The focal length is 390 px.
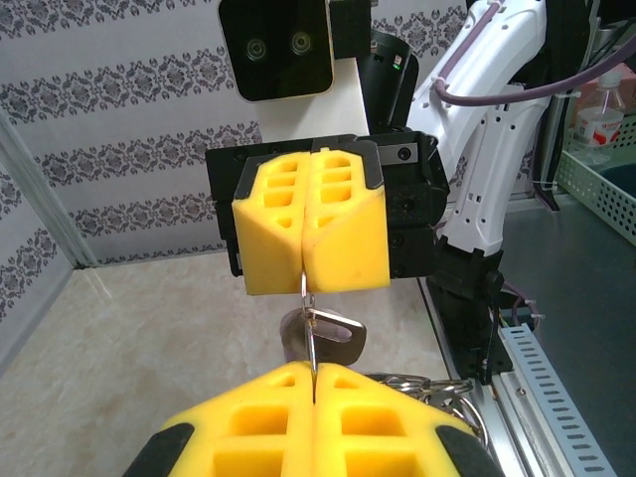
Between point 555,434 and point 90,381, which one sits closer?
point 555,434

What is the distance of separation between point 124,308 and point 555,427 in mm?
695

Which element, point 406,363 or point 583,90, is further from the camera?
point 583,90

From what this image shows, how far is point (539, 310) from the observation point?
57.7cm

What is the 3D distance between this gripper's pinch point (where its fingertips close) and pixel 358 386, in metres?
0.018

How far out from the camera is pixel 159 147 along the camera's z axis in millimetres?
758

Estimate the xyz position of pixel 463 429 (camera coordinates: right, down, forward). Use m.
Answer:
(0.025, 0.031, 0.063)

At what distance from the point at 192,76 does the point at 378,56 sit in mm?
543

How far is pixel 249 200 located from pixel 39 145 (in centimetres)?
82.5

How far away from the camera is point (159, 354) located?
62.6 cm

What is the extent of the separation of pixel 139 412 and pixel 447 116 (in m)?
0.542

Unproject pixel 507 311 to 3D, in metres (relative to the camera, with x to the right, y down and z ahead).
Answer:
(0.294, 0.105, 0.583)

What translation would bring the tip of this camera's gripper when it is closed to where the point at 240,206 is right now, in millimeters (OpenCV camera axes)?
(-23, -46, 31)

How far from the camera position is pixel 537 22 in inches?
13.39

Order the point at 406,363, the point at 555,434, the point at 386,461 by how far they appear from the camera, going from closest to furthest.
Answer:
the point at 386,461
the point at 555,434
the point at 406,363

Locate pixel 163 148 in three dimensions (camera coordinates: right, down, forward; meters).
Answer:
(-0.288, -0.182, 0.760)

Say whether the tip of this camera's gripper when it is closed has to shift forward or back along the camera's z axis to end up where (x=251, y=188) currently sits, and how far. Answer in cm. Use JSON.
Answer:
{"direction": "forward", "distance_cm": 4.0}

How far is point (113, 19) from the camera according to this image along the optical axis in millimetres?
623

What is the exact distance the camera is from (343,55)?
161mm

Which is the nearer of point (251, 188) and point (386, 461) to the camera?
point (386, 461)

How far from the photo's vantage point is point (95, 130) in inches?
28.98

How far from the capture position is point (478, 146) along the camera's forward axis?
1.450ft

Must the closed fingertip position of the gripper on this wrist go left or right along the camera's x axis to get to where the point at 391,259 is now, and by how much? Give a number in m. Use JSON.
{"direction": "right", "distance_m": 0.036}

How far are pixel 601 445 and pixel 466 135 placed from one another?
0.378 metres

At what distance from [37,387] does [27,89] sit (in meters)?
0.512

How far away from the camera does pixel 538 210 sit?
30.09 inches

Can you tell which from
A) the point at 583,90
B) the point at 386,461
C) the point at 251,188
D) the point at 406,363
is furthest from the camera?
the point at 583,90
